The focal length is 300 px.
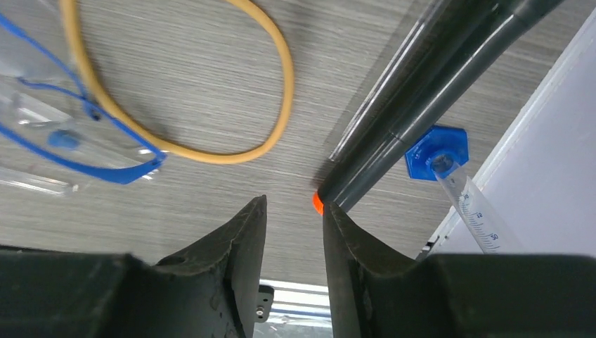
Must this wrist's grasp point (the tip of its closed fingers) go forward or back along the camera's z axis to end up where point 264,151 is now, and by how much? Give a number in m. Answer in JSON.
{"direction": "forward", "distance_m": 0.099}

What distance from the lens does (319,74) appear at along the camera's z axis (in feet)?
0.72

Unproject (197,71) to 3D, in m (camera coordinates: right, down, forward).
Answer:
(-0.073, -0.070, 0.217)

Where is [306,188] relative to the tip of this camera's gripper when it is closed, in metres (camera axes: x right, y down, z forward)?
(0.009, 0.000, 0.132)

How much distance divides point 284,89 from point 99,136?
0.16 m

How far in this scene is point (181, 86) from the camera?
223 millimetres

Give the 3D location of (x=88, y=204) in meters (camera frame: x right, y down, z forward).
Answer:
(-0.202, 0.033, 0.287)

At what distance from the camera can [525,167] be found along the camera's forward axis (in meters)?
0.27

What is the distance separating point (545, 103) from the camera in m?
0.24

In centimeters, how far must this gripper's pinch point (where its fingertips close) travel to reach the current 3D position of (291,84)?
10.6

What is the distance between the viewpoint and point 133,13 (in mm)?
194

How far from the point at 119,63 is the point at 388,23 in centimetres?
18.8

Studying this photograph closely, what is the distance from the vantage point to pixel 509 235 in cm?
18.7

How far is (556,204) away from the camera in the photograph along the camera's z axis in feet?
0.84

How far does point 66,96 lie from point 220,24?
0.13 metres

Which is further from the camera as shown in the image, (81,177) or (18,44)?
(81,177)

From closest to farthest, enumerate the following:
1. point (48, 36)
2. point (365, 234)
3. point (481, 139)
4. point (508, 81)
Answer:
point (365, 234) < point (48, 36) < point (508, 81) < point (481, 139)

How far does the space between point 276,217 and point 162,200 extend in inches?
4.32

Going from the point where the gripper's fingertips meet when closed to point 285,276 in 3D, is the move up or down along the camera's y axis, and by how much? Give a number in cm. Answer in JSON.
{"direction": "down", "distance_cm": 10.8}

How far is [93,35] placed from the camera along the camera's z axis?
0.659 feet

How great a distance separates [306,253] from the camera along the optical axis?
0.34 meters

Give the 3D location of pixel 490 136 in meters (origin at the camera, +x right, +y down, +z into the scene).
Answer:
(0.162, -0.028, 0.255)

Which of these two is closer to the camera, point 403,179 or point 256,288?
point 256,288

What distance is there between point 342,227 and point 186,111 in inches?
7.04

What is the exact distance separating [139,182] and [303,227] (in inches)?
6.33

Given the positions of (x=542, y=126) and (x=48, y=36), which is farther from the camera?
(x=542, y=126)

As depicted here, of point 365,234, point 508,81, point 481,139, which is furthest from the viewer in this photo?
point 481,139
